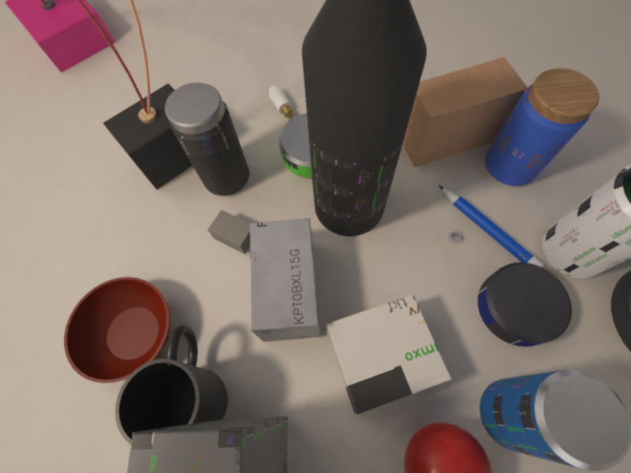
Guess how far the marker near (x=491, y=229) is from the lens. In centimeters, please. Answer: 45.1
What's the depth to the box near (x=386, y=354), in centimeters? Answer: 36.2
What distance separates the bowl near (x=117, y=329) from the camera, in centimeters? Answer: 42.9
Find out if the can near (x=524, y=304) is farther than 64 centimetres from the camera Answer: no
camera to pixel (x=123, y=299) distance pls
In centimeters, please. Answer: 43.4
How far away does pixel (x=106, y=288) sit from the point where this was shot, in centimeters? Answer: 42.0
